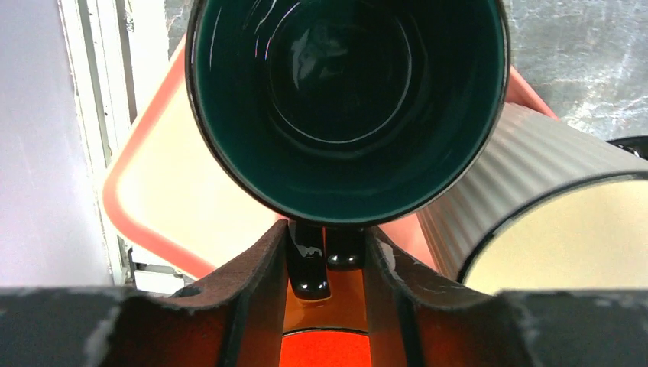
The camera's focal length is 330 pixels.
Prompt: Check which of pixel <89, 141> and the pink tray located at <153, 191> is farther from the camera. Use a full sentence.
Response: Comparing pixel <89, 141> with the pink tray located at <153, 191>, the object at greater depth is pixel <89, 141>.

Prompt: Check which of pixel <274, 180> and the dark green cup located at <344, 99> is farther from the camera. Use a full sentence.
Response: Comparing pixel <274, 180> with the dark green cup located at <344, 99>, the object at greater depth is the dark green cup located at <344, 99>.

Prompt: Check which of pixel <309, 343> and pixel <115, 265> is farther from the camera. Use a full sentence.
Response: Comparing pixel <309, 343> with pixel <115, 265>, the object at greater depth is pixel <115, 265>.

Prompt: Check which of pixel <70, 107> and pixel <338, 301> is farther from the camera. Use a full sentence.
Response: Comparing pixel <70, 107> with pixel <338, 301>, the object at greater depth is pixel <70, 107>.

Prompt: Length of the straight line joining pixel <309, 343> and pixel <338, 301>? Tell me briefly.
Response: The straight-line distance between pixel <309, 343> and pixel <338, 301> is 0.019 m.

Prompt: In this picture, how far from the camera is pixel <79, 184>? Tell me briefly.
Response: The distance between the lens and pixel <79, 184> is 0.244 m.

Prompt: how far is the pink tray located at <153, 191> from the dark green cup located at <344, 99> in real life
Use a full sentence.
Response: The Euclidean distance from the dark green cup located at <344, 99> to the pink tray located at <153, 191> measures 0.134 m.

